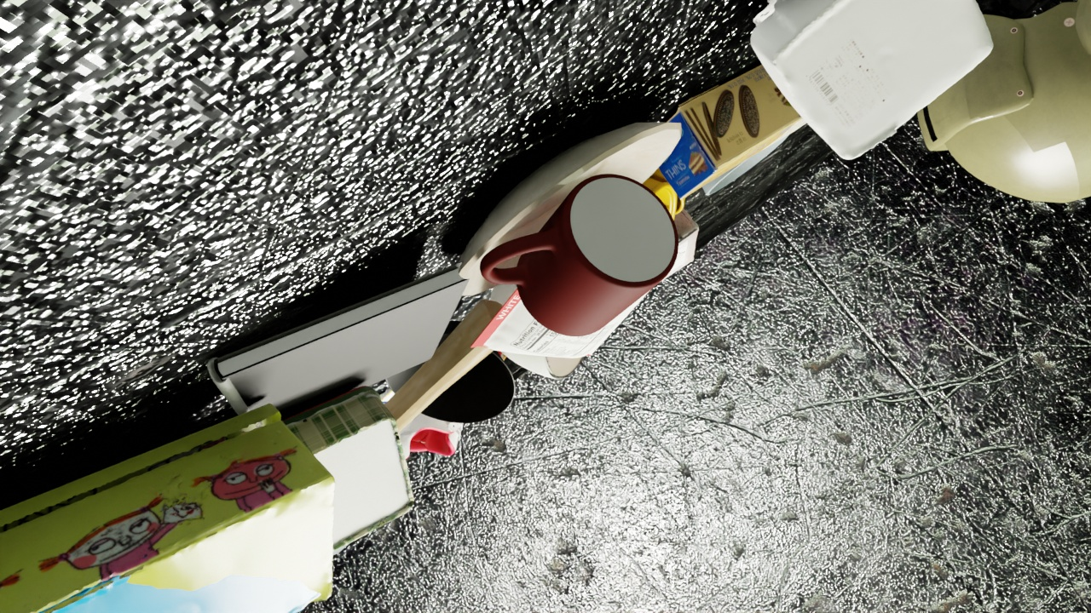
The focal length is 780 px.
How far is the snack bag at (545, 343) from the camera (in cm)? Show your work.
Edges: (492, 300), (691, 254)
Actual span ≈ 16.1 cm
Span in the image = √((691 − 492)² + (300 − 254)²) = 204 px
Depth = focal length × actual span ÷ span in the image = 780 × 16.1 ÷ 204 = 61.6 cm
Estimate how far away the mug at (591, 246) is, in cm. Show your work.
Edges: (525, 307), (663, 203)
Actual span ≈ 10.4 cm
Span in the image = √((663 − 525)² + (307 − 203)²) = 173 px
Depth = focal length × actual span ÷ span in the image = 780 × 10.4 ÷ 173 = 46.9 cm
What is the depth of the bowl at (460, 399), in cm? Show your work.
Edges: (393, 391), (509, 369)
Actual span ≈ 11.2 cm
Span in the image = √((509 − 393)² + (391 − 369)²) = 118 px
Depth = focal length × actual span ÷ span in the image = 780 × 11.2 ÷ 118 = 74.0 cm
